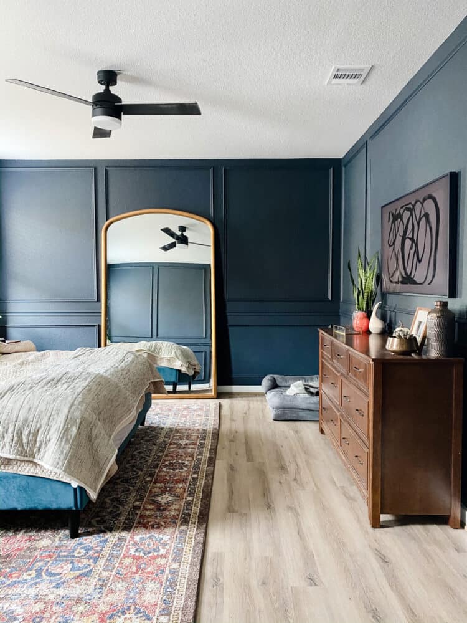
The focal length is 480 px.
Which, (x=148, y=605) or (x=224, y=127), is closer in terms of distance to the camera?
(x=148, y=605)

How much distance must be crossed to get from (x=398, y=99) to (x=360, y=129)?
2.49ft

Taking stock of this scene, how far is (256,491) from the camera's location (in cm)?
263

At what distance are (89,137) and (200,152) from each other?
1.04m

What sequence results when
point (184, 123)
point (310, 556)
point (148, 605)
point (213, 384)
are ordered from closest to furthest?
point (148, 605) < point (310, 556) < point (184, 123) < point (213, 384)

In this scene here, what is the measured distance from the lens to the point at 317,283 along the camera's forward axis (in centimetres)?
490

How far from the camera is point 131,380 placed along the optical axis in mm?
2822

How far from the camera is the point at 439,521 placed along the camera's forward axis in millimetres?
2287

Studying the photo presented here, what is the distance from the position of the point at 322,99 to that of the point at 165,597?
302cm

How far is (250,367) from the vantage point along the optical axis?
4.95 meters

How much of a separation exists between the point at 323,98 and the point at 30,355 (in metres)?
2.73

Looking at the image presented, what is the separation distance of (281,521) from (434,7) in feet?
8.17

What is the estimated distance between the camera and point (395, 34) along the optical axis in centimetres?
239

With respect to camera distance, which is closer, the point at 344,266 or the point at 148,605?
the point at 148,605

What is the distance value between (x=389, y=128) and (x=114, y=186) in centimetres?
277

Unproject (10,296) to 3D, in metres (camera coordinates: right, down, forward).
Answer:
(-2.31, -0.16, 4.93)

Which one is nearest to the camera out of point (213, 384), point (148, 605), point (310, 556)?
point (148, 605)

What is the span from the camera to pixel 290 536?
216 cm

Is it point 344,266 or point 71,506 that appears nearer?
point 71,506

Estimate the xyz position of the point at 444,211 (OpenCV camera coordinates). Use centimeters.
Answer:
(108, -51, 245)

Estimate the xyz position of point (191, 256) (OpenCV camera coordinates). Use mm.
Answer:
(-424, -549, 4801)

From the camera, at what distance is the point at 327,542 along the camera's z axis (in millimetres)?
2096

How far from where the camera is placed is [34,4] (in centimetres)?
215
